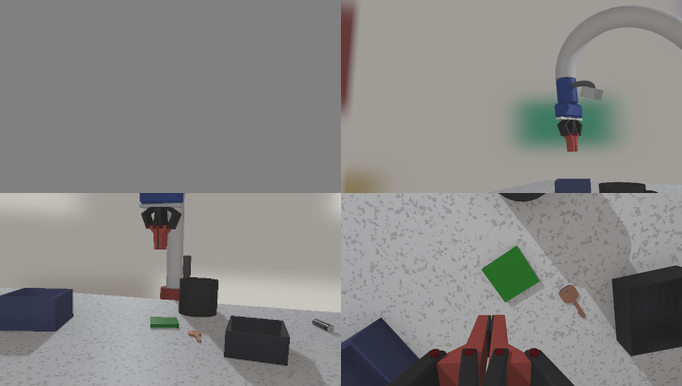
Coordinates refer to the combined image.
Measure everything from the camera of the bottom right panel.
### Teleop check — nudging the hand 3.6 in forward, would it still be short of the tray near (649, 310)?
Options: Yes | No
Yes

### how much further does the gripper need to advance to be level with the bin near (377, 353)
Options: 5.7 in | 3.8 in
3.8 in

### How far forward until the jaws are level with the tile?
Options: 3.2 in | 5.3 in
5.3 in

